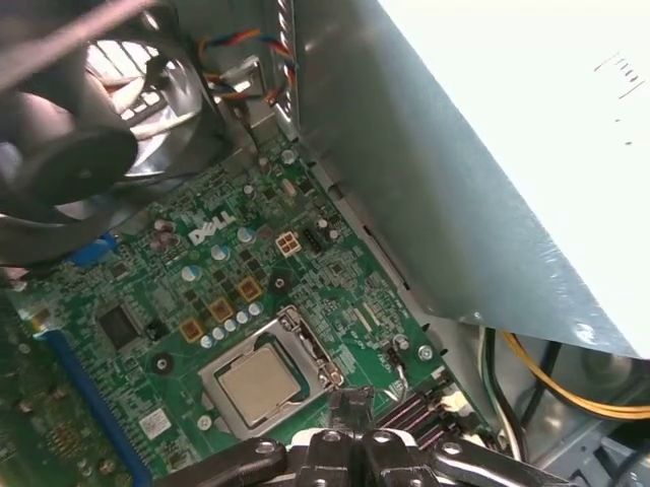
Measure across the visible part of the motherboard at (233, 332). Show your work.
True size ≈ 16.7 cm
Opposite edges: (76, 432), (368, 248)
Size in pixels = √((368 - 76)² + (432 - 248)²) = 345 px
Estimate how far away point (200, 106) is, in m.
0.142
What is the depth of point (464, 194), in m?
0.106
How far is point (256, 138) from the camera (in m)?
0.211
